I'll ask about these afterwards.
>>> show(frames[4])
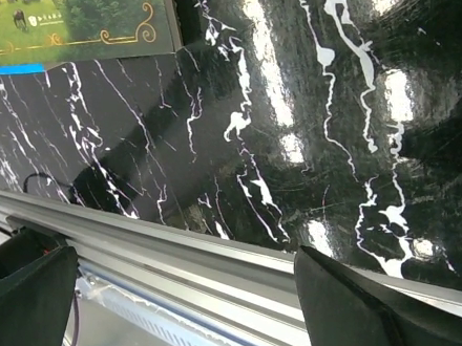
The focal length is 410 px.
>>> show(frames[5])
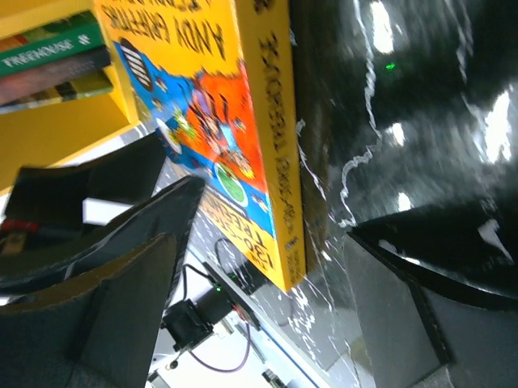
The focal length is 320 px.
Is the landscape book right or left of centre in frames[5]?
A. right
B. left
B
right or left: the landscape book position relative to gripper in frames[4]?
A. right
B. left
B
